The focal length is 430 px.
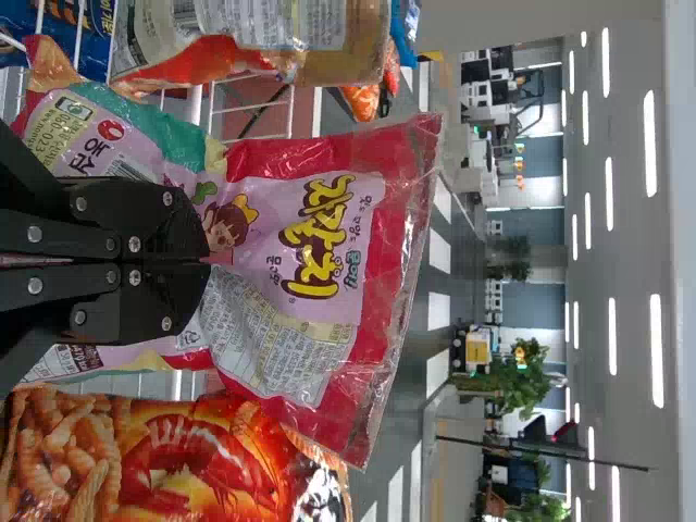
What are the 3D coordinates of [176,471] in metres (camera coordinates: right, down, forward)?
(-0.095, 0.115, 0.228)

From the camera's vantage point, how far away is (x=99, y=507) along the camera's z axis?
0.701 ft

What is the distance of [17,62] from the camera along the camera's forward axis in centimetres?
30.0

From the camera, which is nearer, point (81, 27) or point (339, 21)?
point (339, 21)

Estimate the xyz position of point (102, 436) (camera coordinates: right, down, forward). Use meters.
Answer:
(-0.135, 0.097, 0.230)

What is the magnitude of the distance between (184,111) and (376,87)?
2.819 ft

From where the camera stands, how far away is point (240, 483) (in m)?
0.235

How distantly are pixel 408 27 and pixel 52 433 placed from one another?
5.344ft

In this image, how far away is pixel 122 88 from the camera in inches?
11.72

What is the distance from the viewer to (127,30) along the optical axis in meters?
0.275

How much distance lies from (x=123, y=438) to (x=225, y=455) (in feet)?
0.184

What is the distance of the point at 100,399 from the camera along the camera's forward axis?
0.245 m

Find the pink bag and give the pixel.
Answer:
(359, 245)

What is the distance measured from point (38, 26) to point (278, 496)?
0.361 m

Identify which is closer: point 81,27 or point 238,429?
point 238,429

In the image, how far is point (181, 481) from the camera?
0.226m

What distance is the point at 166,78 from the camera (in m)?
0.295

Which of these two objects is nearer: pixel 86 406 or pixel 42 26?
pixel 86 406
